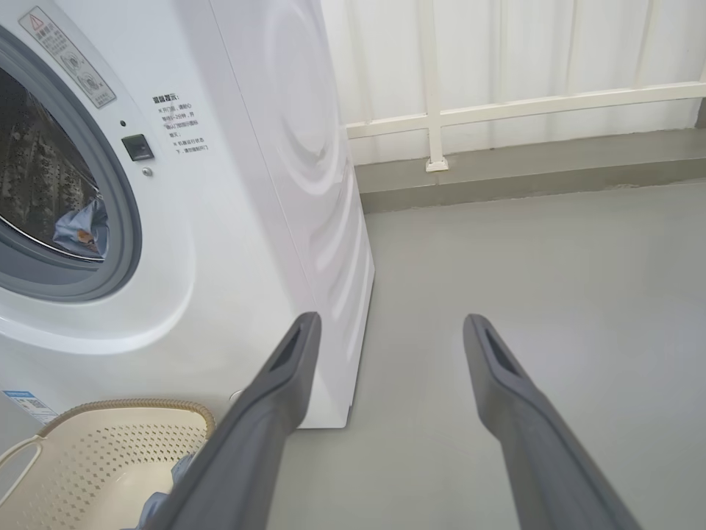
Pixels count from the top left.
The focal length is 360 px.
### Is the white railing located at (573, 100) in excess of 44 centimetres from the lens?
Yes.

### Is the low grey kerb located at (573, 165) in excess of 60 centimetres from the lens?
Yes.

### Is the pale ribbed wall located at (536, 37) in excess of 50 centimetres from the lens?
Yes.

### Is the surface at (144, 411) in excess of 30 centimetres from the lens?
Yes.

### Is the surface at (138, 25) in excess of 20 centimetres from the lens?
Yes.

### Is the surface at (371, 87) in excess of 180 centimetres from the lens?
No.

